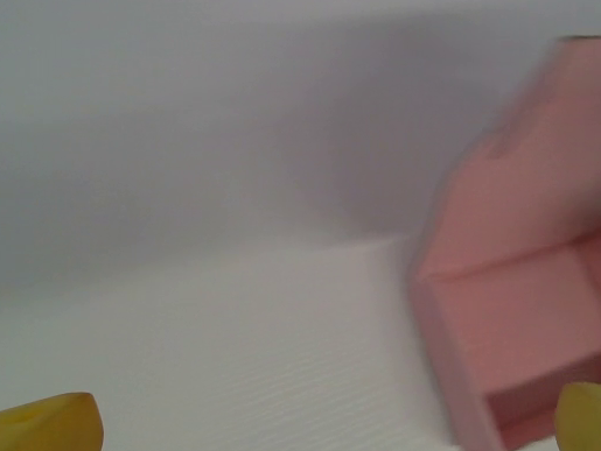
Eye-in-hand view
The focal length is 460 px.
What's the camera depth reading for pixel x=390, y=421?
26.0 cm

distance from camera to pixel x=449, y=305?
29.4 cm

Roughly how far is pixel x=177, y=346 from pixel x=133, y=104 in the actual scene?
15.0 cm

